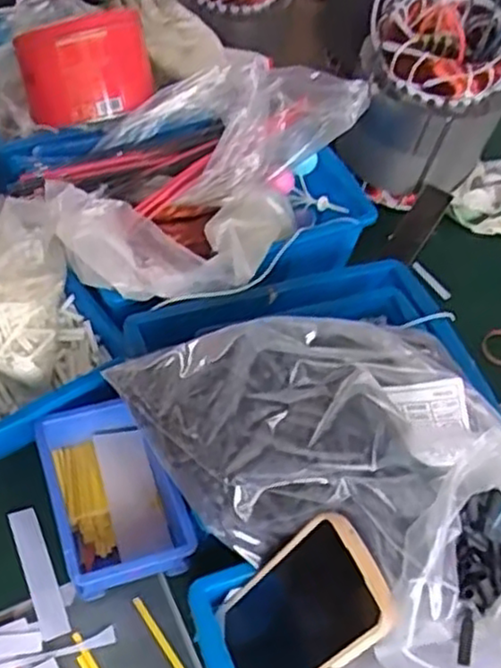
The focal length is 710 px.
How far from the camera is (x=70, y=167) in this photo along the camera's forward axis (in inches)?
26.69

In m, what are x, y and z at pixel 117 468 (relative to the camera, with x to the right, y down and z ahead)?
(-0.113, 0.115, 0.584)

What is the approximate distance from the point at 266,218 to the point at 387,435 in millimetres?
282

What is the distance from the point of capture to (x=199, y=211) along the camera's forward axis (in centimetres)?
68.2

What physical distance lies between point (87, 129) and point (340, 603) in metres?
0.52

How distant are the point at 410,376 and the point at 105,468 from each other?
26.4 centimetres

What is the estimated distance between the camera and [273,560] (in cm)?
47.3

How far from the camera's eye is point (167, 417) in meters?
0.50

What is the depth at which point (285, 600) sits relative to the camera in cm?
46.7

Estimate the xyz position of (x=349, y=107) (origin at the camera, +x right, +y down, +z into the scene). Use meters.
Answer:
(0.094, -0.217, 0.731)

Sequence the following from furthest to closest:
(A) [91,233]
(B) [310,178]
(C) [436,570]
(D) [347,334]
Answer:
(B) [310,178], (A) [91,233], (D) [347,334], (C) [436,570]

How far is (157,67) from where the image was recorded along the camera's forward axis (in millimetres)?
800

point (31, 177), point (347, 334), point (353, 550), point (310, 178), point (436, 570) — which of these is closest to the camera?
point (436, 570)

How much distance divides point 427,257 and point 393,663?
0.51 meters

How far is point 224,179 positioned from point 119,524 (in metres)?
0.33

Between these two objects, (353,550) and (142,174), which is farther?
(142,174)

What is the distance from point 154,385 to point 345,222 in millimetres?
290

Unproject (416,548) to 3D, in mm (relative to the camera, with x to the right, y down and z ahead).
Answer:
(86, 113, 369)

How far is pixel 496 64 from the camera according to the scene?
73.3cm

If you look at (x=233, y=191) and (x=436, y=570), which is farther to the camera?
(x=233, y=191)

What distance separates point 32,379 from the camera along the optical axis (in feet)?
1.95

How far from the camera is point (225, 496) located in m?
0.46

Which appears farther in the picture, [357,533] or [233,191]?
[233,191]
